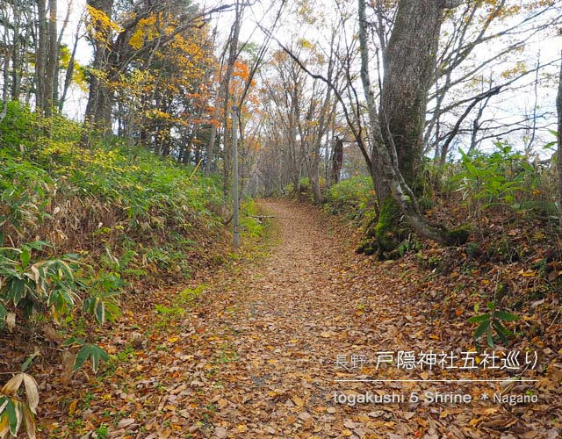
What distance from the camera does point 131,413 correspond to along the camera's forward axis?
2.64 metres

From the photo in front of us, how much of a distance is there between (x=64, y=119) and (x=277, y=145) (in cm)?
2035

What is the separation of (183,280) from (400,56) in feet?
20.7

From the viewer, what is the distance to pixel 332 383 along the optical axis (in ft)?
9.82

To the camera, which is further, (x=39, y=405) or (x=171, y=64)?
(x=171, y=64)

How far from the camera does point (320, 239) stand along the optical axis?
10.1 meters

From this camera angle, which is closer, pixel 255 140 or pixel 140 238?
pixel 140 238

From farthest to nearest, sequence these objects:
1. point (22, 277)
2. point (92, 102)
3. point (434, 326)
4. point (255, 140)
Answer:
point (255, 140)
point (92, 102)
point (434, 326)
point (22, 277)

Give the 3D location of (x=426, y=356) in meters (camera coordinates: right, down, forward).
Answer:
(1.56, 1.48, 3.18)

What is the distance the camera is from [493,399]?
8.07 ft

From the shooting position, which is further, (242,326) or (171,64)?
(171,64)

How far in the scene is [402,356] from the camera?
3.28 m

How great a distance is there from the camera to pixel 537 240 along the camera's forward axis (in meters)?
3.61

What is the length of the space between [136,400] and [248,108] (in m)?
19.5

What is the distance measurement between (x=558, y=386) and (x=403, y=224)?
4.05m

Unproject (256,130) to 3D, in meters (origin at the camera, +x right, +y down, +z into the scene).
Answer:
(-1.84, -6.78, 22.48)

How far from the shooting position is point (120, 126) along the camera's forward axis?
18.4 metres

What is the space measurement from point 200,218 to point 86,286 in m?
4.94

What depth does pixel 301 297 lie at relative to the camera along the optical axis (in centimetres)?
537

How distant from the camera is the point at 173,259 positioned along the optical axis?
610 centimetres

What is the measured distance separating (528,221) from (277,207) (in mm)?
15948

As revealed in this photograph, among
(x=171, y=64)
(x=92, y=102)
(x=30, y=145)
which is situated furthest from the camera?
(x=171, y=64)

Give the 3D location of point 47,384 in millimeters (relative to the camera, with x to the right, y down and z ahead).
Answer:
(-2316, 1636, 2938)
